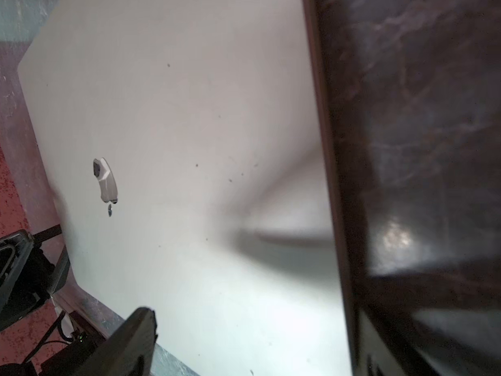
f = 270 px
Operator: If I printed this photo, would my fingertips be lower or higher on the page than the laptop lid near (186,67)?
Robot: lower
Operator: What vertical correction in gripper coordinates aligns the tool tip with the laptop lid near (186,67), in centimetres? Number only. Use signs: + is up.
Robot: 7.3
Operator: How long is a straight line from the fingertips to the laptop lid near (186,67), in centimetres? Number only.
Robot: 8.9
